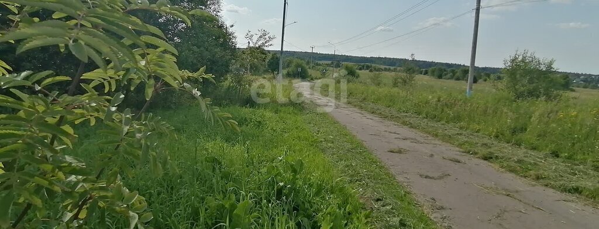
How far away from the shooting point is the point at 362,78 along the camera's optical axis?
33.3 metres

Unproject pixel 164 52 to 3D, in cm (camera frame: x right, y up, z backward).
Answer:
(-59, 27, -146)

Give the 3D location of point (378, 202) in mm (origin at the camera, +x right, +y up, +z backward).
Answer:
(878, -976, -3729)

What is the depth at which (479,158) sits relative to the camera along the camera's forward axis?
626 cm

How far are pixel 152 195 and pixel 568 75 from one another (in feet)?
69.1

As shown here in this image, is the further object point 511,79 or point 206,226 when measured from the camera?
point 511,79

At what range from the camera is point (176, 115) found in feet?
25.4

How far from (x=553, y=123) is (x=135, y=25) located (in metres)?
9.35

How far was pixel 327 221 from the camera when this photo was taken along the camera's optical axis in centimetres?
257

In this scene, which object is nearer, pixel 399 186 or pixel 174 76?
pixel 174 76

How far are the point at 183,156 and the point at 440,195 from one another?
316cm

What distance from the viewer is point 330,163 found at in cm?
488

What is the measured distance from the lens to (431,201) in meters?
4.02

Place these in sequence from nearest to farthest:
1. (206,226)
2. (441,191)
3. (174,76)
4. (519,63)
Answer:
(174,76)
(206,226)
(441,191)
(519,63)

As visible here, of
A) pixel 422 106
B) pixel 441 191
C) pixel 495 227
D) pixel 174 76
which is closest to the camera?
pixel 174 76

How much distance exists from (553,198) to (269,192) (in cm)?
383

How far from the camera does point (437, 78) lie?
1586 inches

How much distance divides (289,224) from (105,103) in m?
1.75

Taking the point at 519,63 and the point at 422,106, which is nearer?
the point at 422,106

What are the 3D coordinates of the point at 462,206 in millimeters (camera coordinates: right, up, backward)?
(1923, -1083, -3957)

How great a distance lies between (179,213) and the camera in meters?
2.50

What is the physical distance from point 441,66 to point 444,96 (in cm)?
3552

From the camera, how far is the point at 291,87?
2053 cm
